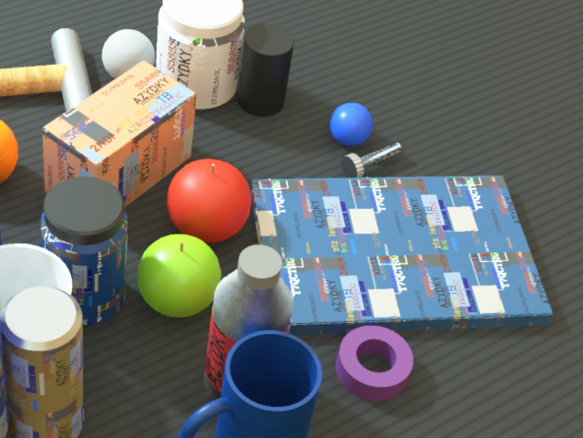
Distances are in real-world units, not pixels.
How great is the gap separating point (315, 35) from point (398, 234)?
0.289m

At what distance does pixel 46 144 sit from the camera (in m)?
0.960

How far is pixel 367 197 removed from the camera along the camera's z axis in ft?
3.382

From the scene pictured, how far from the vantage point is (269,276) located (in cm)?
79.1

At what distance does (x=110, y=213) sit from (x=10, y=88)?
0.897ft

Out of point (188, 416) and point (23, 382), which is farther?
point (188, 416)

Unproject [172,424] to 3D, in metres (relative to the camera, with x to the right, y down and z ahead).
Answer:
(-0.089, 0.153, 0.867)

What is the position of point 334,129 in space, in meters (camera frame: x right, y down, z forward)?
(0.040, -0.083, 1.074)

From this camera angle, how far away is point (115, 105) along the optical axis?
0.977m

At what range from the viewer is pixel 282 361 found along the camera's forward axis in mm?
827

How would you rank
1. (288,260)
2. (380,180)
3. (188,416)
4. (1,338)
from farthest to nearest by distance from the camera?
1. (380,180)
2. (288,260)
3. (188,416)
4. (1,338)

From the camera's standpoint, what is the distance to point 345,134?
106.9 centimetres

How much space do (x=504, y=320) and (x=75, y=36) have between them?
0.487 meters

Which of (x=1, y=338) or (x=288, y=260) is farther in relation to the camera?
(x=288, y=260)

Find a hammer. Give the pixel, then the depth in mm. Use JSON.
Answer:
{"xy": [53, 76], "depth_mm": 1073}

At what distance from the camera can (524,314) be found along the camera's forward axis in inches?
37.92

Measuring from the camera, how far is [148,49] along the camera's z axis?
108.9cm

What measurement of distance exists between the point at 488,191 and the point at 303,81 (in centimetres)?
22.0
